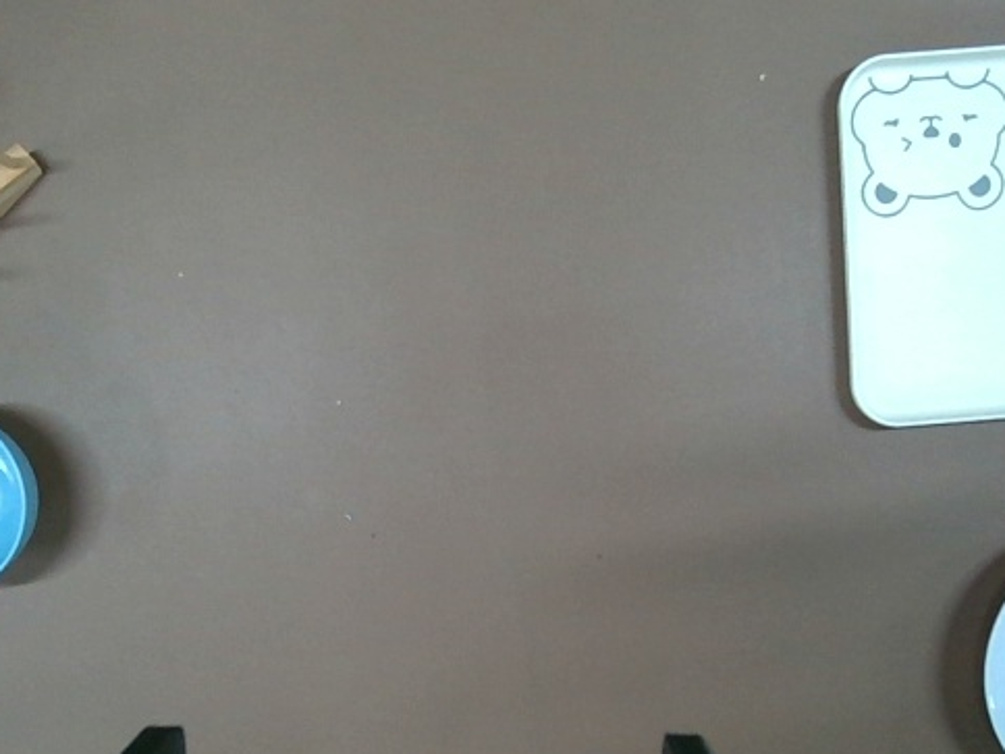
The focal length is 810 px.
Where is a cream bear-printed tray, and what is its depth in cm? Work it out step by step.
Position in the image: (983, 158)
Edges: (984, 47), (1000, 417)
Size in pixels = sqrt((1000 - 984)**2 + (417 - 47)**2) = 370 px
Actual size ~ 26.8 cm
Distance from the camera = focal length * actual size / size in pixels = 810 * 26.8 / 370 = 58.7 cm
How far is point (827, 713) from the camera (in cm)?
61.5
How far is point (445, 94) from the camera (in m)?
0.583
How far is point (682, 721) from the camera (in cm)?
61.5
